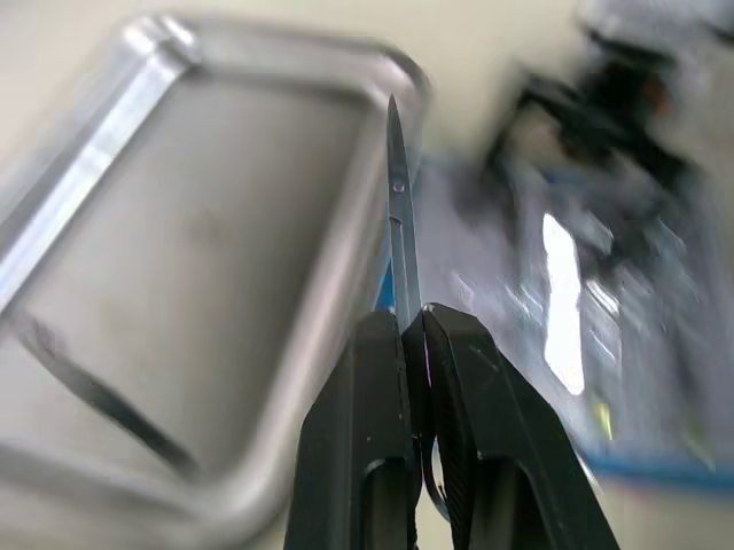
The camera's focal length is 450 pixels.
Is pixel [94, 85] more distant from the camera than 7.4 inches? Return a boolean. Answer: true
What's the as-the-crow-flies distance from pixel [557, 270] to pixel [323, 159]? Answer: approximately 6.0 inches
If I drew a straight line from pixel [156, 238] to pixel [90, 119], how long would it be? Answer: approximately 4.3 inches
